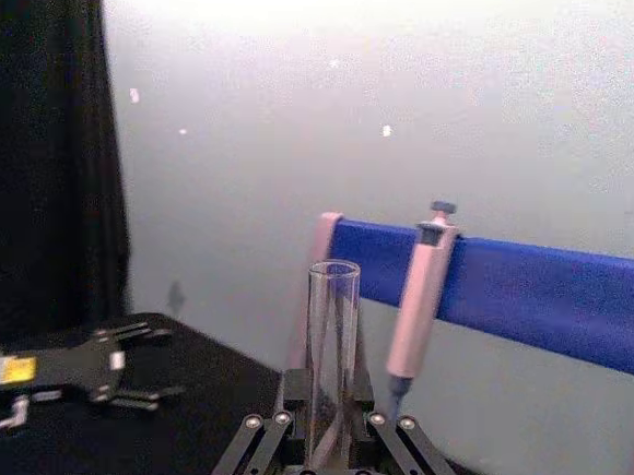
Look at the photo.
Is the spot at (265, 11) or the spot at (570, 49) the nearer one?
spot at (570, 49)
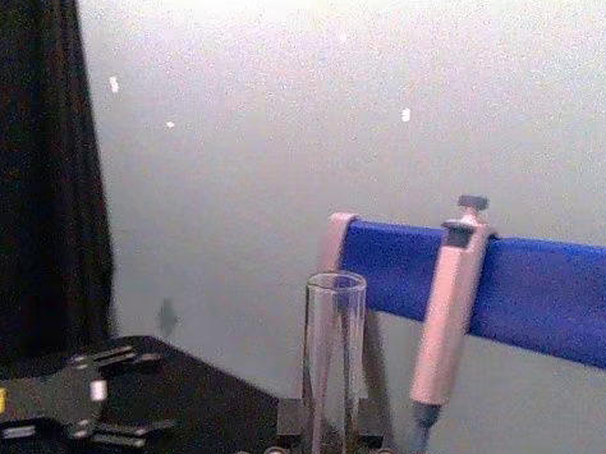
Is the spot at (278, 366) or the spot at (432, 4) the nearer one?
spot at (432, 4)
